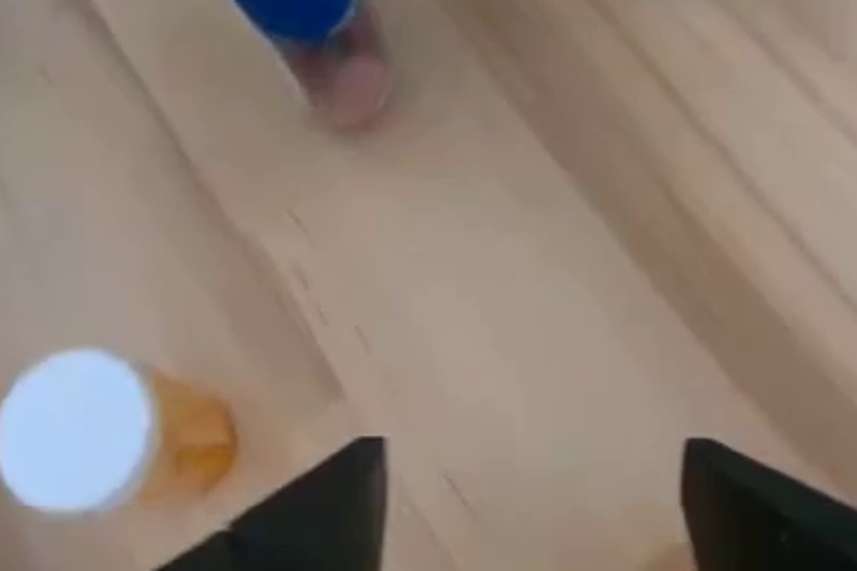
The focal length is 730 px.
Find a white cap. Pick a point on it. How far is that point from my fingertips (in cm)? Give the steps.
Where the fingertips would meet: at (548, 463), depth ≈ 10.9 cm
White cap: at (77, 423), depth ≈ 19.5 cm
Ahead = object depth − fingertip depth = 19.5 − 10.9 = 8.6 cm
Right of the fingertips ≈ -11.8 cm
Down from the fingertips ≈ 0.4 cm
Straight-line distance = √(ahead² + right² + down²) = √(8.6² + (-11.8)² + 0.4²) = 14.6 cm
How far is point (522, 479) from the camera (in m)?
0.25
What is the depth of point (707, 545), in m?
0.10
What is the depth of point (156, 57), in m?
0.29
